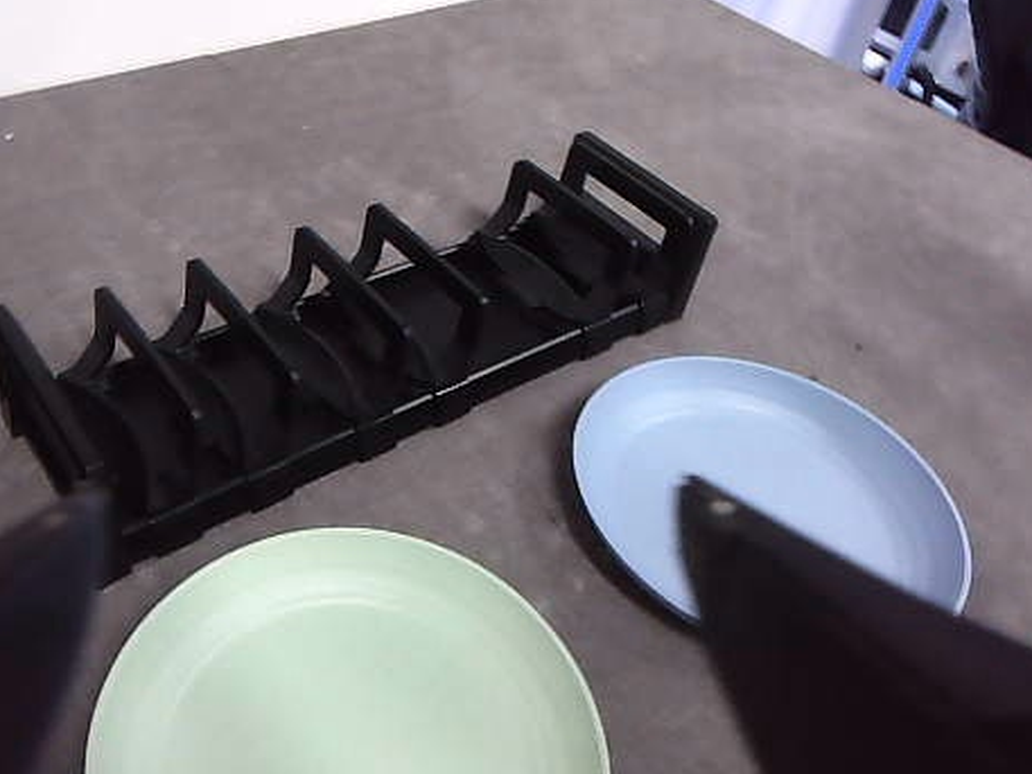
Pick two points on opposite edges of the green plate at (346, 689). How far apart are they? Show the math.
Actual size ≈ 19.3 cm
Edge pixels: (105, 688), (586, 688)
Apparent size = 586 − 105 = 481 px
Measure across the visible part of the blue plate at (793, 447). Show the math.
Actual size ≈ 19.2 cm
Edge pixels: (582, 492), (939, 479)
Apparent size = √((939 − 582)² + (492 − 479)²) = 357 px
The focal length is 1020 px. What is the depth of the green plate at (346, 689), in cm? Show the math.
Distance from the camera = focal length × actual size / apparent size = 1020 × 19.3 / 481 = 40.9 cm
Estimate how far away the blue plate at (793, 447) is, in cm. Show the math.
Distance from the camera = focal length × actual size / apparent size = 1020 × 19.2 / 357 = 54.9 cm
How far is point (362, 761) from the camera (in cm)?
41.0
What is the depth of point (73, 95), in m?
0.771
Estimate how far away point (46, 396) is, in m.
0.447
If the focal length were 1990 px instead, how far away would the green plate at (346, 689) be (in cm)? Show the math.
Distance from the camera = focal length × actual size / apparent size = 1990 × 19.3 / 481 = 79.8 cm
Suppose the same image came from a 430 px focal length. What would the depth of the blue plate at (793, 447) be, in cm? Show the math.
Distance from the camera = focal length × actual size / apparent size = 430 × 19.2 / 357 = 23.1 cm
